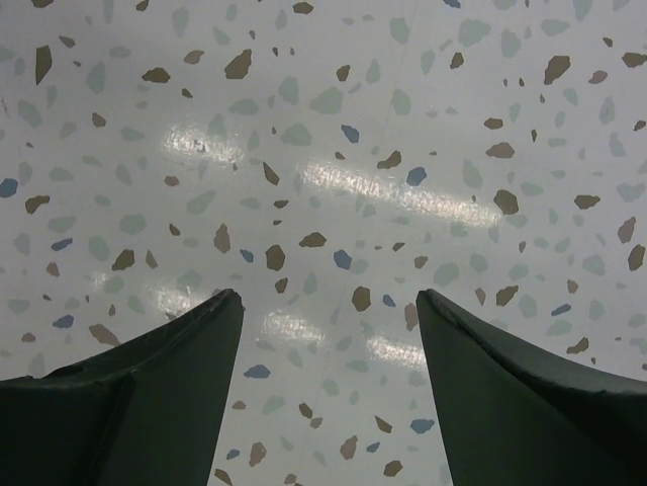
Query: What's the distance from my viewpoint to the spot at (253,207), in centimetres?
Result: 29.0 cm.
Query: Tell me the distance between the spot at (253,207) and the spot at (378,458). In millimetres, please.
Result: 219 mm.
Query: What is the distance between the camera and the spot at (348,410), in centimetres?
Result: 30.8 cm.
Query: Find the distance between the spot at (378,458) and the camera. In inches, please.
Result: 12.3 in.
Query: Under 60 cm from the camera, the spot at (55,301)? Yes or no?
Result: Yes.
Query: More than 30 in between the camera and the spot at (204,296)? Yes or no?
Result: No.
